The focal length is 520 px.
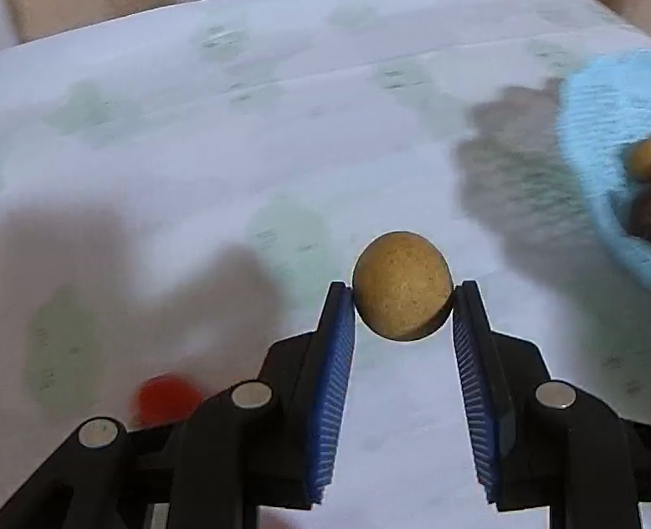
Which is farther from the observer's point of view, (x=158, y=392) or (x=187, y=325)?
(x=187, y=325)

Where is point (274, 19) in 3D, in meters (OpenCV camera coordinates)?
(-0.046, -0.195, 0.382)

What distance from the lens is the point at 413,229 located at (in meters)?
0.260

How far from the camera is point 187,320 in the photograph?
23.1 centimetres

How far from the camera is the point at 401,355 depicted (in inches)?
8.57

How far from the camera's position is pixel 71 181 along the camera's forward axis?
0.286 meters

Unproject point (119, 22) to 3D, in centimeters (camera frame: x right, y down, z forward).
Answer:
(-17.2, -18.2, 35.6)

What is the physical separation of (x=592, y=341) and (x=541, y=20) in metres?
0.327

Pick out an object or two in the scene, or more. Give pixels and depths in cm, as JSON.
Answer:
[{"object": "white-clothed worktop", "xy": [258, 149], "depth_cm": 29.9}, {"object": "tan round fruit", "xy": [402, 286], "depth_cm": 11.6}]

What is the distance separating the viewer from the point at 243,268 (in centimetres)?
24.8

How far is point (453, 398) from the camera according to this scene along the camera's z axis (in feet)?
0.669

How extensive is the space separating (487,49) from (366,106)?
0.127 metres

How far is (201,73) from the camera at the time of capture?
1.137 feet

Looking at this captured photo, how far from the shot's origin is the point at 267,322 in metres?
0.230

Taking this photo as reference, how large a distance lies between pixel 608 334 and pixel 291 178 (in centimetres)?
18.5

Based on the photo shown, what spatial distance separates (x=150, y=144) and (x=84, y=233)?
7.5 centimetres

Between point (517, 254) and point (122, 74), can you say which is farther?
point (122, 74)
